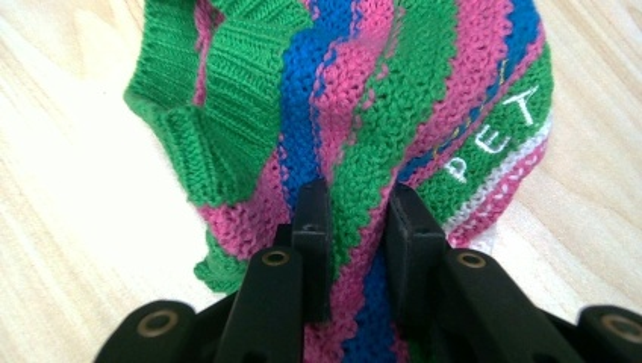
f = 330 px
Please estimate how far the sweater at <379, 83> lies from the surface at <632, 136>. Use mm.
Roughly 108 mm.
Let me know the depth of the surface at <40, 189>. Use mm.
Roughly 123 mm.
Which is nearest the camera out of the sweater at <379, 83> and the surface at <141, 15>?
The sweater at <379, 83>.
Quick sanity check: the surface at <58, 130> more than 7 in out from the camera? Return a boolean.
False
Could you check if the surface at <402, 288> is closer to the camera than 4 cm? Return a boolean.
False
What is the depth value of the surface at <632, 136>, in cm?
Roughly 12.1 cm.
